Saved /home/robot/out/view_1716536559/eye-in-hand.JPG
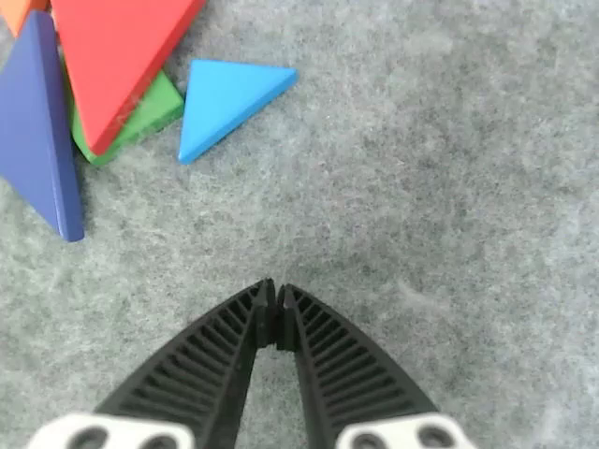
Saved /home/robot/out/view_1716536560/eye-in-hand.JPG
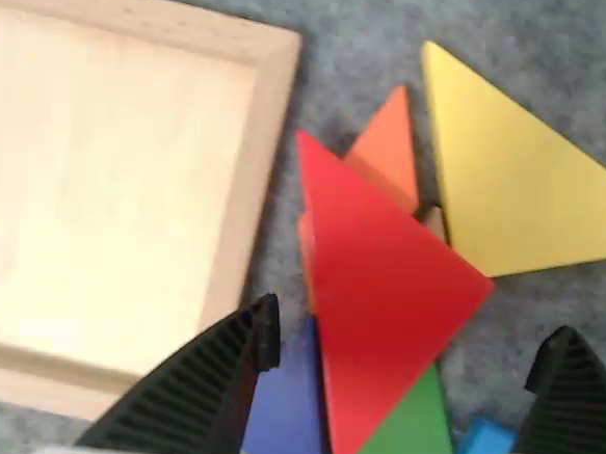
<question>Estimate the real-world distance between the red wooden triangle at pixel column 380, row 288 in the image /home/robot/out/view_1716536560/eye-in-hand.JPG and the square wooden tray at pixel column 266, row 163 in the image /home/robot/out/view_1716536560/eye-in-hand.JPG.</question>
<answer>49 millimetres</answer>
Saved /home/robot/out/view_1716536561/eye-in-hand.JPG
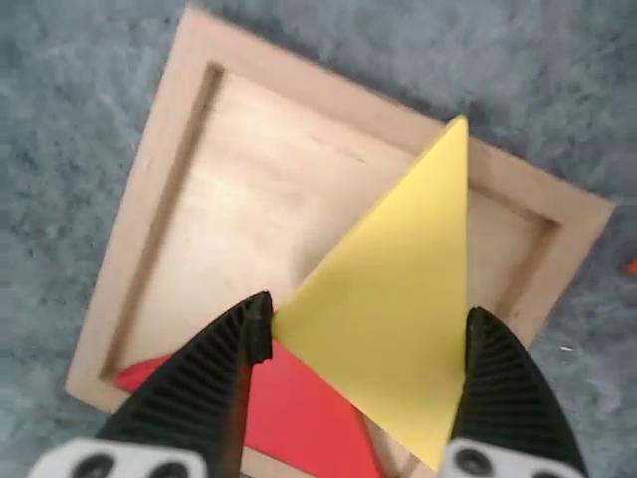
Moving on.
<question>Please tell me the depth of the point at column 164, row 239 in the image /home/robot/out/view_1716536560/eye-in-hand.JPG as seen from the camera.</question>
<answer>150 millimetres</answer>
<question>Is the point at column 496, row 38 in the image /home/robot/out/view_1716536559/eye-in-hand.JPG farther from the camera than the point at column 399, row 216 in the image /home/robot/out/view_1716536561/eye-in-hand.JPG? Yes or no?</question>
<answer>yes</answer>
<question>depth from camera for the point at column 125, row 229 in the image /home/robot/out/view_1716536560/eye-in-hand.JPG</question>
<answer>149 millimetres</answer>
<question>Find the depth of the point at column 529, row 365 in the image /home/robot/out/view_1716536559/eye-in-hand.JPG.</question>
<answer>141 millimetres</answer>
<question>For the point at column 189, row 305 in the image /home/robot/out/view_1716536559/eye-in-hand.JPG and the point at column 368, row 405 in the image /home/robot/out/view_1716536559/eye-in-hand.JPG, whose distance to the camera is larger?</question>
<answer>the point at column 189, row 305 in the image /home/robot/out/view_1716536559/eye-in-hand.JPG</answer>
